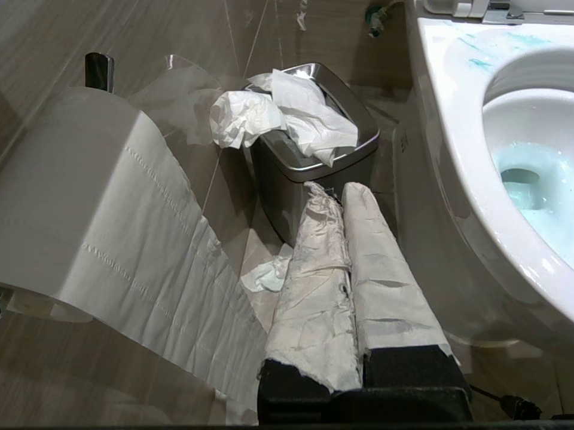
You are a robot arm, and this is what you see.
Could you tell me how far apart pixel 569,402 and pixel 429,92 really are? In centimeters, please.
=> Somewhere around 58.6 centimetres.
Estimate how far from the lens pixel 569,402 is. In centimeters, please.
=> Looks like 64.1 centimetres.
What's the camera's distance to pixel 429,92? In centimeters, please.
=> About 49.5 centimetres from the camera.
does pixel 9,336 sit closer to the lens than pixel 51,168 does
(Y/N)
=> N.
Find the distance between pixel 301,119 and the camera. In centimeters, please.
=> Around 63.8 centimetres.
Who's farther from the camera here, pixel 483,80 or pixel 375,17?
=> Farther: pixel 375,17
